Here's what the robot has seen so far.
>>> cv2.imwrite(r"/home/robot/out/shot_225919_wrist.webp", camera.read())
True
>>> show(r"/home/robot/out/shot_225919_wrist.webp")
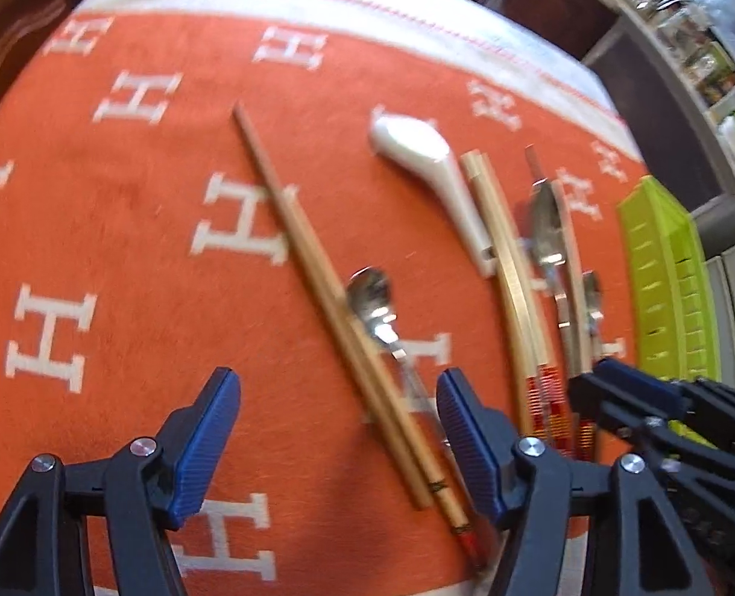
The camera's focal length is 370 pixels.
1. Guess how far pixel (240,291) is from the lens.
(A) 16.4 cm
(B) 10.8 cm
(A) 16.4 cm
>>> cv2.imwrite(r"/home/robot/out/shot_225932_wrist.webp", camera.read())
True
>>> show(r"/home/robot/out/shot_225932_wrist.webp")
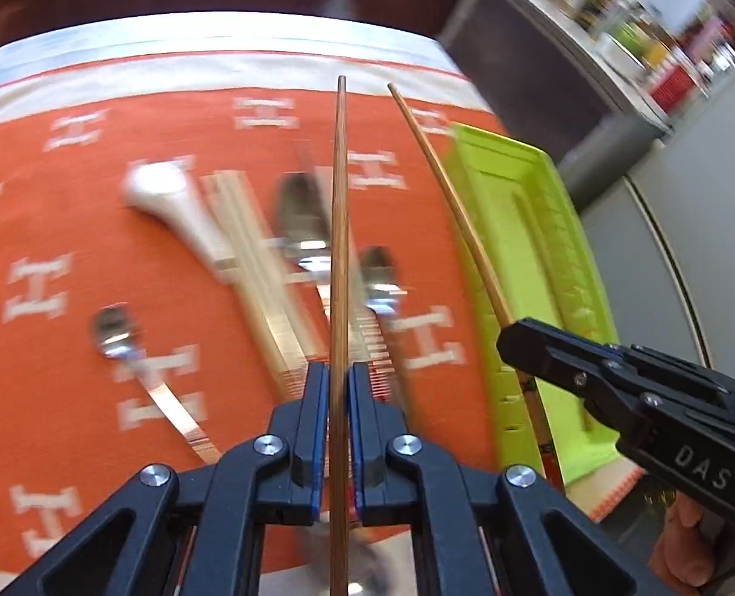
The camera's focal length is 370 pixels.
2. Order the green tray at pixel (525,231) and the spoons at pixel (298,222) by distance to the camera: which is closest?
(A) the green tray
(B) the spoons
(B) the spoons
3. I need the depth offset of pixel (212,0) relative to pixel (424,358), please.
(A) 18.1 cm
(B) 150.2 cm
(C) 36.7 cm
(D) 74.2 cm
(C) 36.7 cm
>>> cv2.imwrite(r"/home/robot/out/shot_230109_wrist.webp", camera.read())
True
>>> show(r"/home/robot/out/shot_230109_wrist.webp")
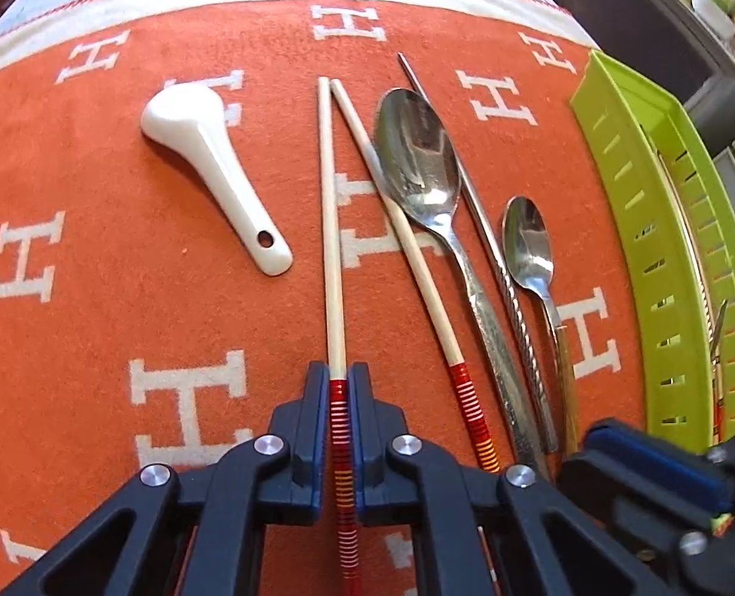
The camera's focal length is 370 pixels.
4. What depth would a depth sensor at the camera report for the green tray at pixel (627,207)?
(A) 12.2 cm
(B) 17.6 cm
(B) 17.6 cm
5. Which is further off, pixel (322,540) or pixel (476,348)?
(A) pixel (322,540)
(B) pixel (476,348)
(B) pixel (476,348)
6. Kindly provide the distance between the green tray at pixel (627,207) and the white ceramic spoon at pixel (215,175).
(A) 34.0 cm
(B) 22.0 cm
(B) 22.0 cm
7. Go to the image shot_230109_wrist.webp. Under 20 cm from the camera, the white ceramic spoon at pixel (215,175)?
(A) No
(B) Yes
(B) Yes
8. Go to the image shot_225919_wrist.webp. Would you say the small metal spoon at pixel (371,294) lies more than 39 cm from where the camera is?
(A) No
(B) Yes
(A) No
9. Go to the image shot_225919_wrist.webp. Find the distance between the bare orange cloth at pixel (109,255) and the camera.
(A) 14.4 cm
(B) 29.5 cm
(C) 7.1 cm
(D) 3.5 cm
(A) 14.4 cm
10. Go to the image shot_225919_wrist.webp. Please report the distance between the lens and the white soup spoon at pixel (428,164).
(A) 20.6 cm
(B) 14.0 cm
(A) 20.6 cm
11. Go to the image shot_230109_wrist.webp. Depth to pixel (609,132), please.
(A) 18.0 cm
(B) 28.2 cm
(A) 18.0 cm
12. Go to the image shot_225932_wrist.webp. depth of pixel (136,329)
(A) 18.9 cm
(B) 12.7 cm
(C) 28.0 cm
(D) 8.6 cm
(A) 18.9 cm
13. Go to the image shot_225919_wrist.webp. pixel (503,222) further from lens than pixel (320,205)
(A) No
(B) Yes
(B) Yes
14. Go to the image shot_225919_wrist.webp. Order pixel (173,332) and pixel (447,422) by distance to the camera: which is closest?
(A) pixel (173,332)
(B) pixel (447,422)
(B) pixel (447,422)
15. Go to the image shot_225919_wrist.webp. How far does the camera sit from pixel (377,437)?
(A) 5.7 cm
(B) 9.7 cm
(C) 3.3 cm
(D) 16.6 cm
(D) 16.6 cm
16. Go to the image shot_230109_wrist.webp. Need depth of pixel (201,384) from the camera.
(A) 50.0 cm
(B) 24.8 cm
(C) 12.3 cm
(C) 12.3 cm
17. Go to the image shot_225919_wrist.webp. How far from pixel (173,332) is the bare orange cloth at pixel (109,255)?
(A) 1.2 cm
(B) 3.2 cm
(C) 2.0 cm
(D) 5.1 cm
(D) 5.1 cm
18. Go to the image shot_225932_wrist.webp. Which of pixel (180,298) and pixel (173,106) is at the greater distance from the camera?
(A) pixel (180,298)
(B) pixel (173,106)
(B) pixel (173,106)
